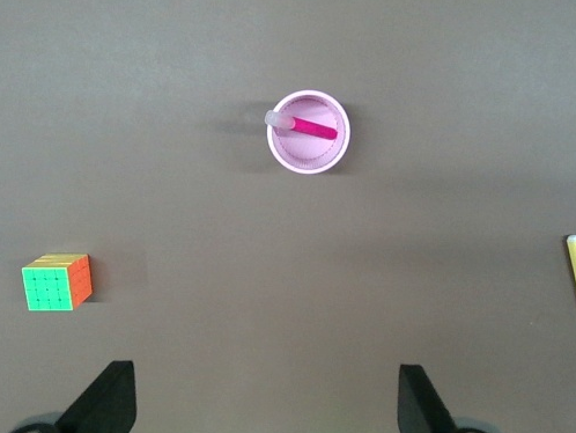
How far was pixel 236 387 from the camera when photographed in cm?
66.9

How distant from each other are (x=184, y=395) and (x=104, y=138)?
391mm

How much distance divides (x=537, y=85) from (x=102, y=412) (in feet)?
2.011

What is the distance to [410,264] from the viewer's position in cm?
61.9

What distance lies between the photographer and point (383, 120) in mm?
578

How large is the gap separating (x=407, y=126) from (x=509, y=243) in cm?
21.7

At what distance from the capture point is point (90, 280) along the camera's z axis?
0.634 m

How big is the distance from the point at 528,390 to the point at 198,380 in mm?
494

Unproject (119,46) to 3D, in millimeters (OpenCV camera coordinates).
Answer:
(-211, -213, 566)

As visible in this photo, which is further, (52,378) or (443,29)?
(52,378)

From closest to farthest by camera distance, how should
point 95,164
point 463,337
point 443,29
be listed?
point 443,29
point 95,164
point 463,337

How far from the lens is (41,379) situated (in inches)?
26.55

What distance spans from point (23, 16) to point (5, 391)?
53.9 cm

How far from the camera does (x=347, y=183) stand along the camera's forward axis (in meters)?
0.596

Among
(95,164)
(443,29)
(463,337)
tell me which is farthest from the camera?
(463,337)

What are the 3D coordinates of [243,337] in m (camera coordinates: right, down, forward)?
(-0.064, 0.176, 0.650)

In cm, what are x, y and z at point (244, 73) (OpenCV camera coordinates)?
(-5.5, -18.1, 57.0)

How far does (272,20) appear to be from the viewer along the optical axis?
554 millimetres

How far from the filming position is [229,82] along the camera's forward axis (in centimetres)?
57.3

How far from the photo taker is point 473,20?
0.547 metres

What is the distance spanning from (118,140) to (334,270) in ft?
1.110

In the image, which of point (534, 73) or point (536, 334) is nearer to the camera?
point (534, 73)

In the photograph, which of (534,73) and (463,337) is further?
(463,337)
